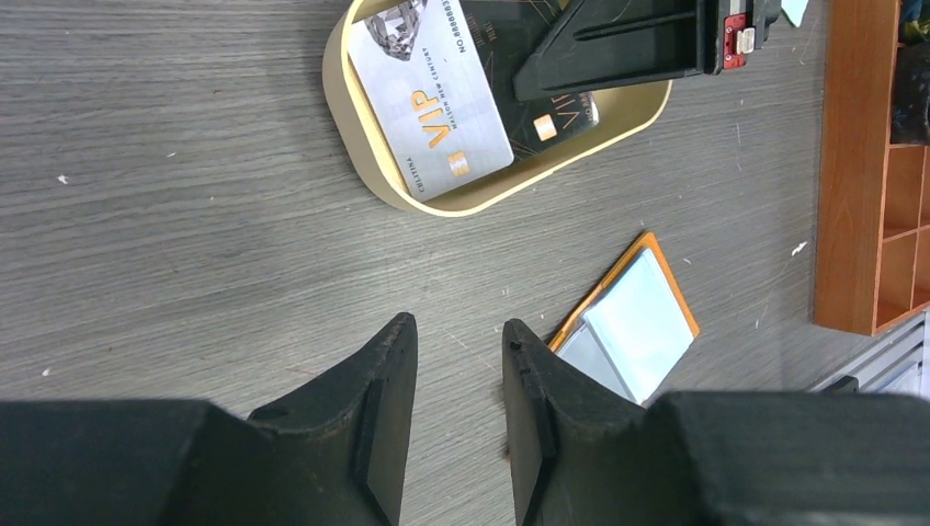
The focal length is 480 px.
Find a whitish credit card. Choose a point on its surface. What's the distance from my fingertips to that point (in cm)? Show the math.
Where the fingertips would meet: pixel (456, 323), depth ≈ 14.9 cm
Whitish credit card: pixel (411, 44), depth ≈ 21.1 cm
Ahead = object depth - fingertip depth = 21.1 - 14.9 = 6.2 cm
Right of the fingertips ≈ -2.1 cm
Down from the fingertips ≈ -11.7 cm
Total distance = √(ahead² + right² + down²) = √(6.2² + (-2.1)² + (-11.7)²) = 13.4 cm
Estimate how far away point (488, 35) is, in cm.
21.2
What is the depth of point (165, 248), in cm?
19.1
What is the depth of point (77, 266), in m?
0.178
